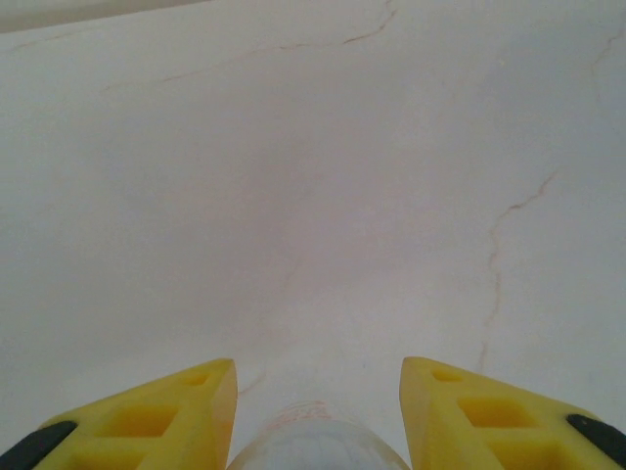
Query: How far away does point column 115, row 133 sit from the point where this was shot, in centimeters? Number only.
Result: 24.8
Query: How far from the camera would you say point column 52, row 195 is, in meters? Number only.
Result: 0.229
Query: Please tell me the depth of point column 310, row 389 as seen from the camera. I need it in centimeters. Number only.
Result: 20.0
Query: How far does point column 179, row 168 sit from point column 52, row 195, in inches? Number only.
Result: 3.0
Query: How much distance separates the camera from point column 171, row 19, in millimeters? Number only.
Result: 287
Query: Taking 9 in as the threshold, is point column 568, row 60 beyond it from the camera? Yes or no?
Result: yes
